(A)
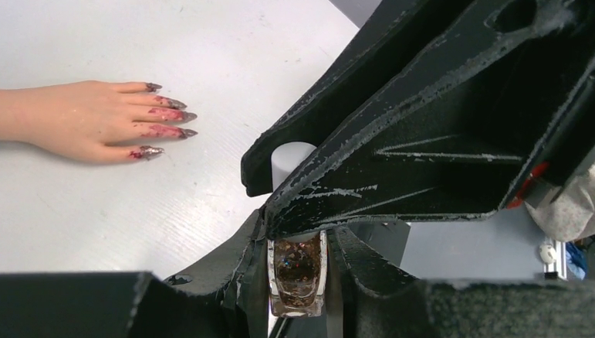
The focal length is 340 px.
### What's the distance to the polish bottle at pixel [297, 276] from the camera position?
About 12.0cm

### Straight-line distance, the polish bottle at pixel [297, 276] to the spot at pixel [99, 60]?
About 41.2cm

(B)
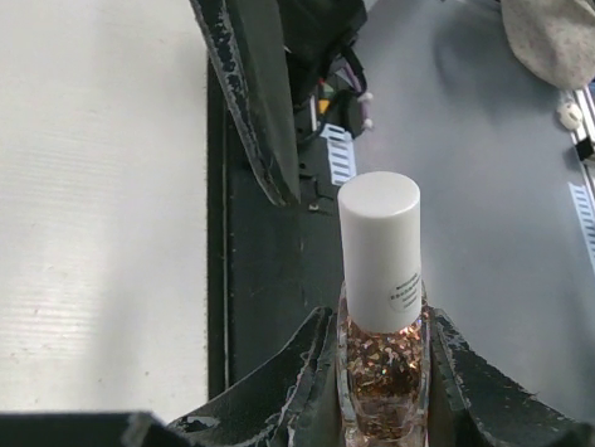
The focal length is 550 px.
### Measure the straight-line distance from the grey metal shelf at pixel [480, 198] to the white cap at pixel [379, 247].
About 54.7cm

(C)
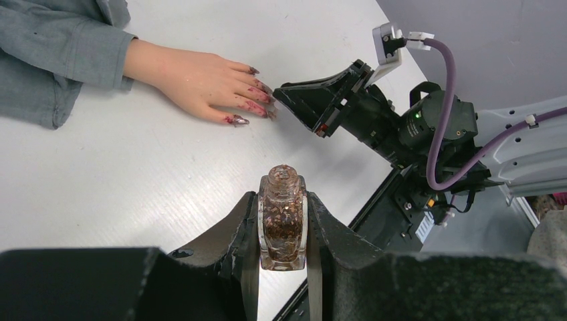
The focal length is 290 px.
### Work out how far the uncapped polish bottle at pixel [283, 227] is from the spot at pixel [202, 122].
About 31.0cm

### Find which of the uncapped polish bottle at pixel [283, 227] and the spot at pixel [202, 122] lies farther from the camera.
The spot at pixel [202, 122]

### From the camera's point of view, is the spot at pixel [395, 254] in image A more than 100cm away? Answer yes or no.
No

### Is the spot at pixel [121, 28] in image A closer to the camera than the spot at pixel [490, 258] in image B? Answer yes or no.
Yes

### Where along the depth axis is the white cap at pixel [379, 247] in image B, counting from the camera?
About 10.3cm

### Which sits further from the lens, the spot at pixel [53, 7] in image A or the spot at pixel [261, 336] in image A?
The spot at pixel [53, 7] in image A

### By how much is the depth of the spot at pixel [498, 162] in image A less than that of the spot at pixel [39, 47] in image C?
17.1cm

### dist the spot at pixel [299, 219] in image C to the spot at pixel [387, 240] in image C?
About 44.0cm

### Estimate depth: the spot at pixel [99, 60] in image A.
About 40.8cm

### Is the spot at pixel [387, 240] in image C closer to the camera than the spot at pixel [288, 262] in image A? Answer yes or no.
No

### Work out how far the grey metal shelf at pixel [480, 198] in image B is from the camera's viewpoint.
About 61.3cm

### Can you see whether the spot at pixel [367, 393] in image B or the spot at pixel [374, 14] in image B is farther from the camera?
The spot at pixel [374, 14] in image B

